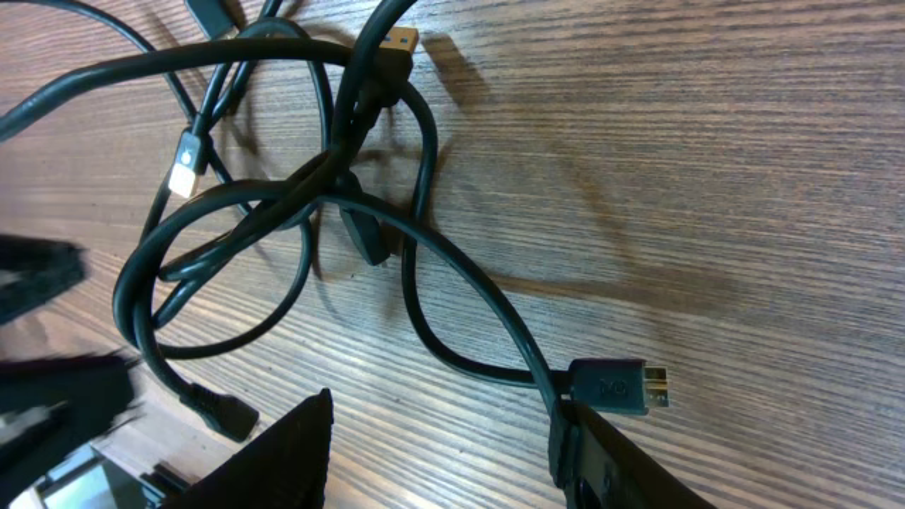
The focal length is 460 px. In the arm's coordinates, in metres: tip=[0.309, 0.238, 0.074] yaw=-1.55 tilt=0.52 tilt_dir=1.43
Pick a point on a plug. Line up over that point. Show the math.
Plug: at (620, 386)
Spot straight below the gripper: (567, 279)
Gap right in the picture ~ 0.027 m
Gap up in the picture ~ -0.012 m
Picture right, in the arm's axes = (cos(yaw), sin(yaw)) = (cos(-1.55), sin(-1.55)) = (0.021, -1.000)
Picture up, in the arm's axes = (-sin(yaw), cos(yaw)) = (1.000, 0.021)
Move = gap right * picture right + gap up * picture up = 0.027 * (0.021, -1.000) + (-0.012) * (1.000, 0.021) = (-0.011, -0.027) m
Target = tip + move = (0.309, 0.238) + (-0.011, -0.027) = (0.298, 0.211) m
Length of the move = sqrt((-0.011)**2 + (-0.027)**2) = 0.029 m
Already lined up (within 0.02 m)? 0.029 >= 0.02, so no
